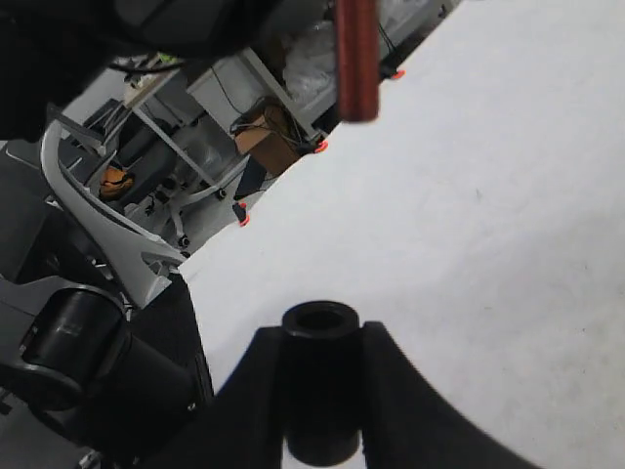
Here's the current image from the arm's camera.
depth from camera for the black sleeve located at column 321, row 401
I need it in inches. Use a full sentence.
Along the camera's viewing axis, the black sleeve located at column 321, row 401 is 4 in out.

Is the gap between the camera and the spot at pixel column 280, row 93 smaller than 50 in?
no

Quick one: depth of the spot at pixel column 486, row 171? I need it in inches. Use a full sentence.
Relative to the camera, the spot at pixel column 486, row 171 sits at a depth of 18 in.

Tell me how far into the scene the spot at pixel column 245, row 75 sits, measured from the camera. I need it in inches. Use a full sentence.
The scene depth at the spot at pixel column 245, row 75 is 113 in.

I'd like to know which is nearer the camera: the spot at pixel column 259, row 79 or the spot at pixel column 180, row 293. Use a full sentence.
Looking at the spot at pixel column 259, row 79 and the spot at pixel column 180, row 293, what sits nearer the lens is the spot at pixel column 180, row 293.

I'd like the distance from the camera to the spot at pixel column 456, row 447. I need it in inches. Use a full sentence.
The spot at pixel column 456, row 447 is at a depth of 3 in.

